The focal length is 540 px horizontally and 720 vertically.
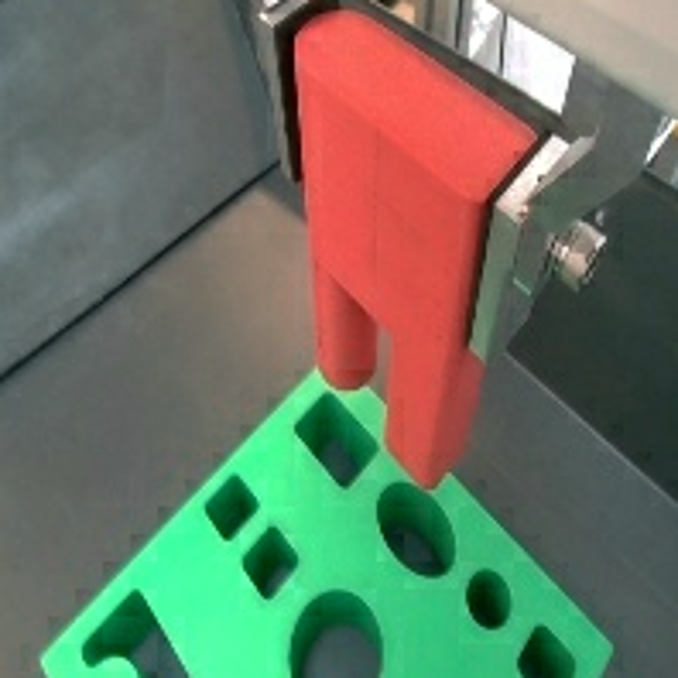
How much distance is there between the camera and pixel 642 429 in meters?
0.37

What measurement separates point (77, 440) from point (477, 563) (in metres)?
0.31

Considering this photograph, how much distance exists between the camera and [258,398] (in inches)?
17.12

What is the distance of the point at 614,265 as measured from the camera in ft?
1.13

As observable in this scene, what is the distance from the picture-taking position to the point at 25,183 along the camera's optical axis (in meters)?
0.47

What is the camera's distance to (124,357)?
1.515ft

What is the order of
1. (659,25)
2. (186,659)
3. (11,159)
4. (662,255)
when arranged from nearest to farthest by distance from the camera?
(659,25) < (186,659) < (662,255) < (11,159)

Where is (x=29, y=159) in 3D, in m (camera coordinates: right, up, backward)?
(-0.265, 0.116, -0.469)

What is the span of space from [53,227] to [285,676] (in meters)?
0.36

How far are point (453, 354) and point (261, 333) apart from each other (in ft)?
1.13

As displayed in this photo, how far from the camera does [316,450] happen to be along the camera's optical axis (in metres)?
0.40

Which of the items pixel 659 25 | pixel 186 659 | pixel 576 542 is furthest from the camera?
pixel 576 542

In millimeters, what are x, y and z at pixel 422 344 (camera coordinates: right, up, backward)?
(22, -1, -141)

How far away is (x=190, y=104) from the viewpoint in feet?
1.74

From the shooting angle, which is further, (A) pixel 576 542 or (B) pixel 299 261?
(B) pixel 299 261

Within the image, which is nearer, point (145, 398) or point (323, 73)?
point (323, 73)

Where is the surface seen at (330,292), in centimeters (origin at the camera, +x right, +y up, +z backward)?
(-0.3, 1.1, -17.2)

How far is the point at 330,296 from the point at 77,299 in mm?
385

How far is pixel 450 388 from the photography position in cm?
14.4

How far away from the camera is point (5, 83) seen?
0.46 m

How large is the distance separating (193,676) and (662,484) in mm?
331

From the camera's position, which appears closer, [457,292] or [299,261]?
[457,292]

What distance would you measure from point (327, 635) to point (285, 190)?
0.34 m
